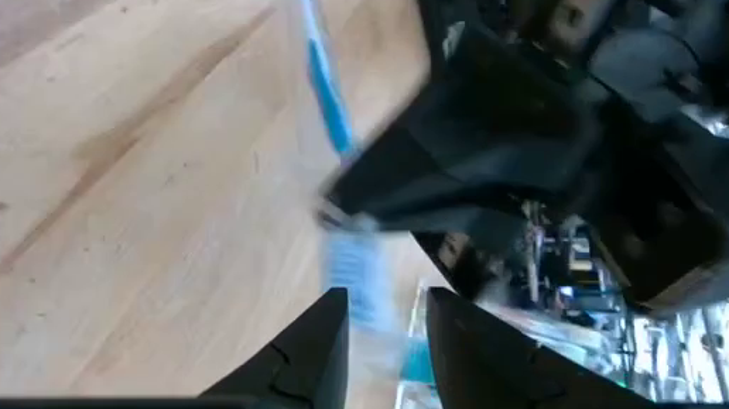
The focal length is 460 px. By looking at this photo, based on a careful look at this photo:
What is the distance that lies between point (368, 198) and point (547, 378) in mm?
82

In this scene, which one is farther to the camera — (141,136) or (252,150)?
(252,150)

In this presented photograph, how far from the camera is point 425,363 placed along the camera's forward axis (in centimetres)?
46.6

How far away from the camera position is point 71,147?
0.528 ft

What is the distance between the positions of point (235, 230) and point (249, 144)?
0.164 ft

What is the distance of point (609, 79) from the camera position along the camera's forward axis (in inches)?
6.05

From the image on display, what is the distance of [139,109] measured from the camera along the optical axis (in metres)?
0.189

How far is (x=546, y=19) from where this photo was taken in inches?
5.97

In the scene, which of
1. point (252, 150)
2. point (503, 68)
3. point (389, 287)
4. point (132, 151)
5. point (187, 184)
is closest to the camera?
point (503, 68)

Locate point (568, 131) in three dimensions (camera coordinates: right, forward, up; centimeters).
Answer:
(6.1, 14.0, 2.2)

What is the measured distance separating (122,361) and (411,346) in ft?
1.147

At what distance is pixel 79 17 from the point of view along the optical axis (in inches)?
6.55

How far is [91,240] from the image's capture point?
166 millimetres

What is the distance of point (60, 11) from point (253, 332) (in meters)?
0.176

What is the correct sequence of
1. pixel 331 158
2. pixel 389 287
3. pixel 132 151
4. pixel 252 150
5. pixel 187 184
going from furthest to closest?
pixel 389 287 > pixel 331 158 > pixel 252 150 > pixel 187 184 > pixel 132 151

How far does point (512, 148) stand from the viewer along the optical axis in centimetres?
14.2

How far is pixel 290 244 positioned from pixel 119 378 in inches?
5.27

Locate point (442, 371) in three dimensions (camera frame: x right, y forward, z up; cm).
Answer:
(1.6, 9.2, -3.4)

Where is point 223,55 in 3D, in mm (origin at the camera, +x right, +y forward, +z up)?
(-74, 239, 78)

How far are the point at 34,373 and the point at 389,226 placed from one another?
0.129 m

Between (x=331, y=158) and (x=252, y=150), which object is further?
(x=331, y=158)

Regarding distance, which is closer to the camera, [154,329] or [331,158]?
[154,329]

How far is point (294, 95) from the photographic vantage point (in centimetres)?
30.1
